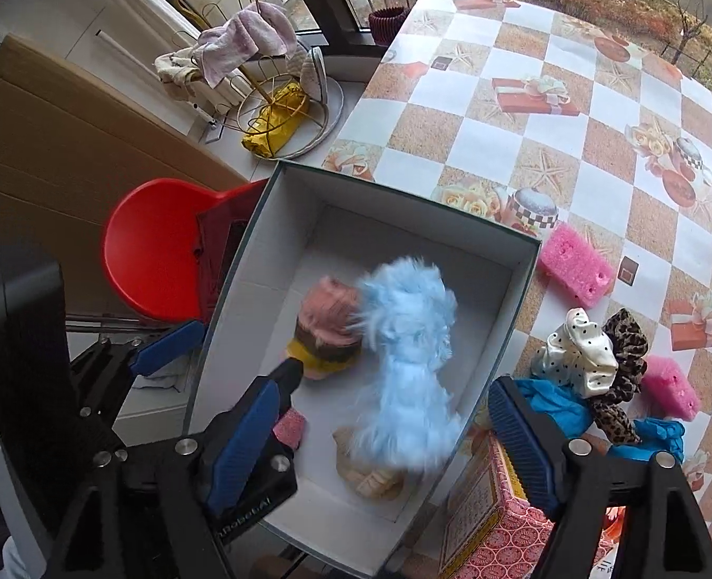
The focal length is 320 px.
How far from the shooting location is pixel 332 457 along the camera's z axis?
0.295 meters

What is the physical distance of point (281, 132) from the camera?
996mm

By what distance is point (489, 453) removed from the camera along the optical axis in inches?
8.42

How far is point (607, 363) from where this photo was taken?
0.576 ft

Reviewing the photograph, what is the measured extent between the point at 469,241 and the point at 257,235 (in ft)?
0.561

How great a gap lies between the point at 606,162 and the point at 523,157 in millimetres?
96

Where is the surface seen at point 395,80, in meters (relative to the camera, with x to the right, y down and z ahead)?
(0.043, -0.250, 0.327)

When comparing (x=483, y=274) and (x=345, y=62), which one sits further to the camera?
(x=345, y=62)

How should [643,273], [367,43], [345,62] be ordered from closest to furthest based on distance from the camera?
[643,273] → [367,43] → [345,62]

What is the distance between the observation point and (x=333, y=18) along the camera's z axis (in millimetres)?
705

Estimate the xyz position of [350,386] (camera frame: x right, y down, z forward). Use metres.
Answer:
(-0.006, 0.092, 0.299)

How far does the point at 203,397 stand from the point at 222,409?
38 mm

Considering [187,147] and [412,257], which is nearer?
[412,257]

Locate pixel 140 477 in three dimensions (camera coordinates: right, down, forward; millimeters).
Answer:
(-67, 56, 70)

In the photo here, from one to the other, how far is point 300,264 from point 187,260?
18.46 inches

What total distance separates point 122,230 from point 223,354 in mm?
481

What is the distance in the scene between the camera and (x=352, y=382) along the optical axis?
0.979 ft

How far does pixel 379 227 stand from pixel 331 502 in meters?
0.282

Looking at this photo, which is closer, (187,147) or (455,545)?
(455,545)

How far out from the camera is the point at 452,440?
183mm

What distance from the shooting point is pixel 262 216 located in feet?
0.816

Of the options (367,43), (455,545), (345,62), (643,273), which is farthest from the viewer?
(345,62)

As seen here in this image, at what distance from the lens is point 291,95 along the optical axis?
940mm
